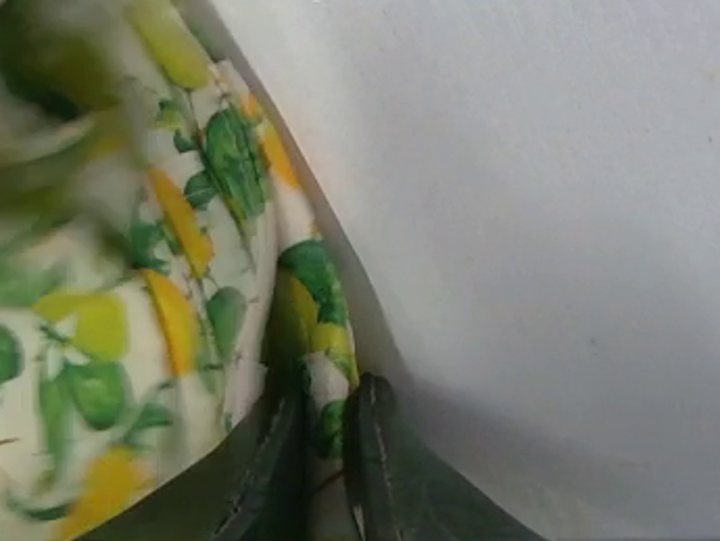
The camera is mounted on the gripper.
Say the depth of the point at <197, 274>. About 14.9 centimeters from the camera.
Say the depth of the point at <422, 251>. About 13.0 centimeters from the camera.
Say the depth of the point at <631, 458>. About 12.4 centimeters from the camera.
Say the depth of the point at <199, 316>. About 15.2 centimeters from the camera.
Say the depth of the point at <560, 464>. About 13.1 centimeters from the camera.
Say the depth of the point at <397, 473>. About 9.7 centimeters from the camera.
